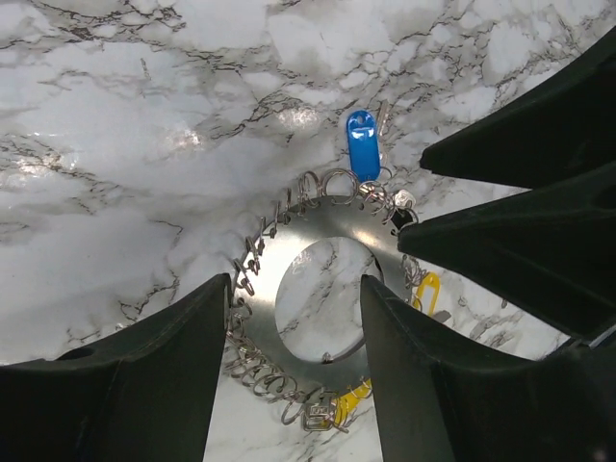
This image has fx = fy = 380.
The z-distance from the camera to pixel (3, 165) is 0.157m.
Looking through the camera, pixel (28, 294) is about 0.166m away.
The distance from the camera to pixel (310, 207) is 0.239m.
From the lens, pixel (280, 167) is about 0.226m away.
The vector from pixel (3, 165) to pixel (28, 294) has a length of 0.057m.
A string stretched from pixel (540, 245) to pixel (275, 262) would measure 0.142m.
